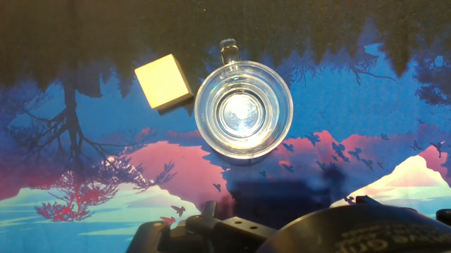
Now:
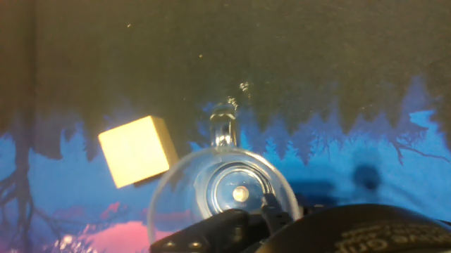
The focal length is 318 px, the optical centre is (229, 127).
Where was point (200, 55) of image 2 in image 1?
[204, 9]
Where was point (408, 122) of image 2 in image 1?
[363, 53]
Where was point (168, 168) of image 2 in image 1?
[187, 92]
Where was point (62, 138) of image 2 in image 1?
[100, 80]
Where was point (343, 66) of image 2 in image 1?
[313, 12]
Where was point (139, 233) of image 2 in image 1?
[167, 149]
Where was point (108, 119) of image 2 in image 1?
[136, 64]
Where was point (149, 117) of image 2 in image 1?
[171, 55]
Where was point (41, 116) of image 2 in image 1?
[83, 64]
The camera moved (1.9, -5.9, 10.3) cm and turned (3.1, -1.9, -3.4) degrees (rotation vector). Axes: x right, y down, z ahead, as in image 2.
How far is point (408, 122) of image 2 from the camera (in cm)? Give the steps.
Match in image 1: (363, 53)
Lens distortion: small
Without the rotation = (363, 53) rotated by (-3.1, 1.9, 3.4) degrees = (378, 78)
Shift in y = 78 - 122 = -44 px
Pixels from centre = 78 - 127 = -49 px
Depth = (focal length · move down - pixels from centre · move ahead) / shift = (318 · (-5.9) - (-49) · 10.3) / (-44) = (-1876.2 - (-504.7)) / (-44) = -1371.5 / (-44) = 31.2 cm
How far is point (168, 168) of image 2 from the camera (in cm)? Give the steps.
Match in image 1: (187, 92)
Lens distortion: small
Without the rotation = (187, 92) rotated by (-3.1, 1.9, 3.4) degrees = (199, 107)
Shift in y = 107 - 168 = -61 px
Pixels from centre = 107 - 127 = -20 px
Depth = (focal length · move down - pixels from centre · move ahead) / shift = (318 · (-5.9) - (-20) · 10.3) / (-61) = (-1876.2 - (-206)) / (-61) = -1670.2 / (-61) = 27.4 cm
